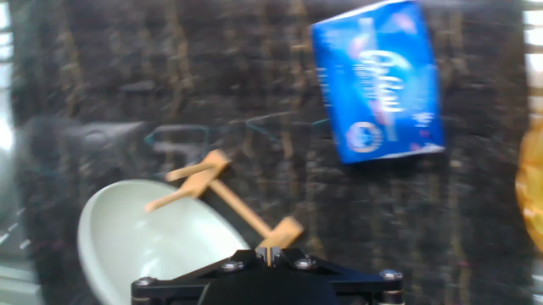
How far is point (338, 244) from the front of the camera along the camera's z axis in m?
0.430

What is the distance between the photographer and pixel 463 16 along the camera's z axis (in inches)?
14.95

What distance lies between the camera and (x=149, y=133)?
470 mm

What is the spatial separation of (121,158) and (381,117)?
319mm

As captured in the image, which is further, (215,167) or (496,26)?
(215,167)

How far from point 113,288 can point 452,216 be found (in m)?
0.326

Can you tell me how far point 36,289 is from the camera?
0.533 m

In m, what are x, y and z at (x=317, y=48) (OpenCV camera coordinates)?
(0.043, -0.100, 0.381)

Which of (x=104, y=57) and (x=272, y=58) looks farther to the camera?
(x=104, y=57)

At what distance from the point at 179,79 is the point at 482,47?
32.6 cm

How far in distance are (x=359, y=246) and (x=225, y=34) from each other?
0.925 feet

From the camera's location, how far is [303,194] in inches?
17.09

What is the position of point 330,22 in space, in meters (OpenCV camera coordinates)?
(0.054, -0.121, 0.367)

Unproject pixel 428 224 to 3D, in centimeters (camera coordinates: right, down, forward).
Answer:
(16.2, 8.0, 40.5)

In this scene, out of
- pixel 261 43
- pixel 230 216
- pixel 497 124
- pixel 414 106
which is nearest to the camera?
pixel 414 106

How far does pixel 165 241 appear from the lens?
0.400m

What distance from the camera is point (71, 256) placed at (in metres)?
0.511

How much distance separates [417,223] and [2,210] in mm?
534

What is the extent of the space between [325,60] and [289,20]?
7.4cm

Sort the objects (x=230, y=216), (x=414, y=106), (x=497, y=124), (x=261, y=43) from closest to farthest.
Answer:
(x=414, y=106) < (x=497, y=124) < (x=261, y=43) < (x=230, y=216)

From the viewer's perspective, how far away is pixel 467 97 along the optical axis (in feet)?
1.266

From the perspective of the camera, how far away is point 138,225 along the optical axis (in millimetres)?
383

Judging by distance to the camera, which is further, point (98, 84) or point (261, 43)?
point (98, 84)
